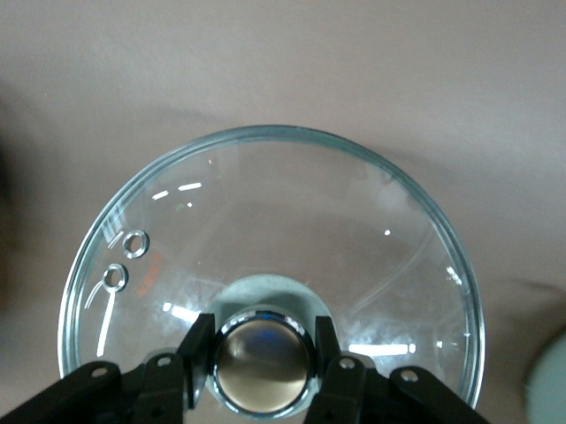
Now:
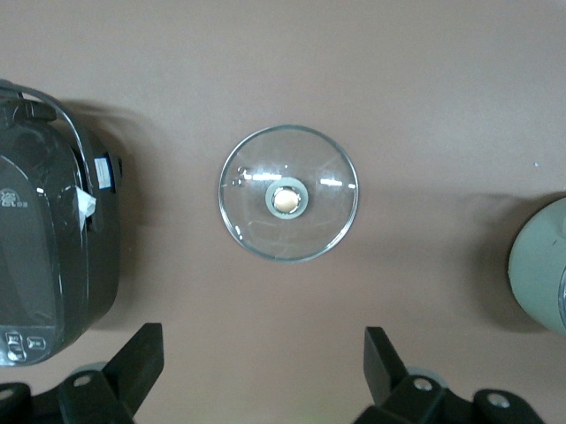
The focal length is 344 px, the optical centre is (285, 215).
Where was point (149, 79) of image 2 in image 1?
[23, 32]
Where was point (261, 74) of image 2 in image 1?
[208, 52]
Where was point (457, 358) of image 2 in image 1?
out of view
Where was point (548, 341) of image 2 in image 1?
out of view
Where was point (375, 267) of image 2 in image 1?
hidden
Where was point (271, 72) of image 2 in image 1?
[224, 52]
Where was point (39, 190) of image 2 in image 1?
out of view
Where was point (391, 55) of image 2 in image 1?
[422, 52]
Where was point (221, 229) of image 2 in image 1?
hidden
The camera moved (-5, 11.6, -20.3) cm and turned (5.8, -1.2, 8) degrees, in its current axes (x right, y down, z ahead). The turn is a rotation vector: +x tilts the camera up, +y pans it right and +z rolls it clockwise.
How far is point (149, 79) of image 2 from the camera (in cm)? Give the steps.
In image 1: (23, 32)
Lens distortion: small
Without the rotation = (23, 32) rotated by (-5.8, 1.2, -8) degrees = (25, 112)
Parallax in x = 25 - 149 = -124 px
Pixels from centre = 25 - 285 = -260 px
Depth = (focal length · move right - pixels from centre · move ahead) / parallax = (344 · (-5) - (-260) · (-20.3)) / (-124) = (-1720 - 5278) / (-124) = -6998 / (-124) = 56.4 cm
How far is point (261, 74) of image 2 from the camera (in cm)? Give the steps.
In image 1: (208, 52)
Lens distortion: small
Without the rotation = (208, 52) rotated by (-5.8, 1.2, -8) degrees = (200, 104)
Parallax in x = 200 - 261 = -61 px
Pixels from centre = 200 - 285 = -85 px
Depth = (focal length · move right - pixels from centre · move ahead) / parallax = (344 · (-5) - (-85) · (-20.3)) / (-61) = (-1720 - 1725.5) / (-61) = -3445.5 / (-61) = 56.5 cm
